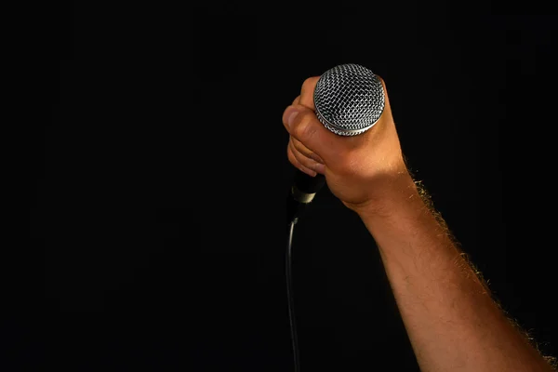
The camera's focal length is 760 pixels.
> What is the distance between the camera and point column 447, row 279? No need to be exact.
approx. 618 mm
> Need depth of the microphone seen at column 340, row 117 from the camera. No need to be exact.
approx. 548 mm
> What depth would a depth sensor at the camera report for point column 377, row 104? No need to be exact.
approx. 556 mm
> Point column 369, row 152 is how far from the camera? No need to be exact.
approx. 569 mm
